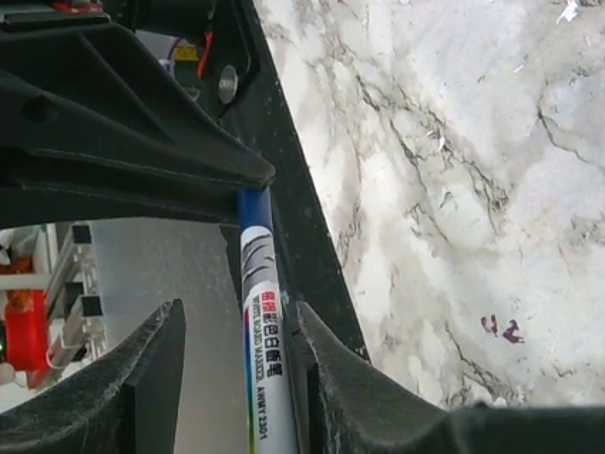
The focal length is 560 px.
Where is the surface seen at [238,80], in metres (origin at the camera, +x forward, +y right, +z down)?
(0.437, -0.051, -0.115)

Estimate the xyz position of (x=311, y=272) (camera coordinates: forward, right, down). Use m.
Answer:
(0.368, 0.005, 0.030)

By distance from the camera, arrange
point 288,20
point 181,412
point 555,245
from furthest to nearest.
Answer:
1. point 181,412
2. point 288,20
3. point 555,245

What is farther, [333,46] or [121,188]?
[333,46]

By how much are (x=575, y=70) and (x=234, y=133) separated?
10.93 inches

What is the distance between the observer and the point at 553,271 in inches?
9.20

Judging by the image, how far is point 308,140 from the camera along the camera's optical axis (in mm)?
371

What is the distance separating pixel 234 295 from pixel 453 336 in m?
0.22

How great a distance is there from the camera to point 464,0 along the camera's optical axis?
270 millimetres

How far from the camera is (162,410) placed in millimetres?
112

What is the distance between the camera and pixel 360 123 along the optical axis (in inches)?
13.00

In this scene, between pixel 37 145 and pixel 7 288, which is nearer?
pixel 37 145

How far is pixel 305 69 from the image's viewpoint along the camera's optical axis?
14.76 inches

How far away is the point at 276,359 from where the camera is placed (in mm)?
129

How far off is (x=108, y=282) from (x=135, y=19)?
0.42 m

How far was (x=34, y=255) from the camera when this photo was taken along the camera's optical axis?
210.8 cm

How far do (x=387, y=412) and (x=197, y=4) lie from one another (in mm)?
432

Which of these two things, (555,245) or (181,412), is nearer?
(555,245)

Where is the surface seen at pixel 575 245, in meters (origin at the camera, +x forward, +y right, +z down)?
(0.226, 0.106, 0.007)

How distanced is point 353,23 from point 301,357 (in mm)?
274

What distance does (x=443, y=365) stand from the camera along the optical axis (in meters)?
0.28

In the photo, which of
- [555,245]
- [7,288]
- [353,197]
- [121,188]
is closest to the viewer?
[121,188]

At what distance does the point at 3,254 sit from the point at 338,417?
225.8 cm
